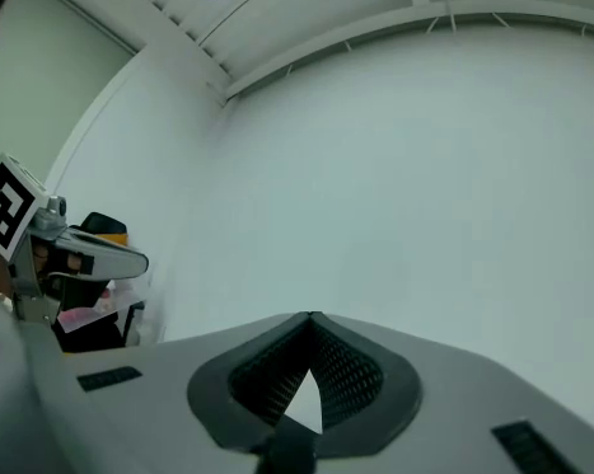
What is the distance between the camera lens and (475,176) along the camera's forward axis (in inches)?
16.70

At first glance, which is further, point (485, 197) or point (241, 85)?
point (241, 85)

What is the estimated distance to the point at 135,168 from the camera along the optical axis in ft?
3.83

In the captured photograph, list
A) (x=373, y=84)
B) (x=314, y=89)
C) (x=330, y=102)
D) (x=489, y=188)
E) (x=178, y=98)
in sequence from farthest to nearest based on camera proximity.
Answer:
(x=178, y=98)
(x=314, y=89)
(x=330, y=102)
(x=373, y=84)
(x=489, y=188)

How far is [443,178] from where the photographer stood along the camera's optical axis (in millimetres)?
484

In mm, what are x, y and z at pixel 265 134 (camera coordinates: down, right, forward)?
(-646, -209, 1107)

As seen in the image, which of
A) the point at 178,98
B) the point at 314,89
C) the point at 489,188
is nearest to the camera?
the point at 489,188

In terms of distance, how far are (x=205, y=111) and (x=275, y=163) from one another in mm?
1212

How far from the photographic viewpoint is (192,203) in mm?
1382

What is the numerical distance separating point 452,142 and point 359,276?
21.74 inches

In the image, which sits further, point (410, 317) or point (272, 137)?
point (272, 137)

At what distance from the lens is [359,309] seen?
1.755 feet

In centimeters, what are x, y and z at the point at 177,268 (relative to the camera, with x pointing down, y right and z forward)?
(23.1, -82.8, 123.3)

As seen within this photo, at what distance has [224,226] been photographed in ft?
3.38

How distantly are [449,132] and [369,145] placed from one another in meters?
0.30

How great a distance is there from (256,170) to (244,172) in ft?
0.35

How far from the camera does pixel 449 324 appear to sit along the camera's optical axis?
386 millimetres

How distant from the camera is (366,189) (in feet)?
2.06

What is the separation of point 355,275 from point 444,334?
0.979 feet

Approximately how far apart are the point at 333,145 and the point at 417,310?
703 mm

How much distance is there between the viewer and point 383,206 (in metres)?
0.58

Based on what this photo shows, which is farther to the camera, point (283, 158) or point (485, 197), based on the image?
point (283, 158)

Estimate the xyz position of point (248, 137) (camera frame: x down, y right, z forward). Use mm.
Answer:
(-678, -343, 1209)
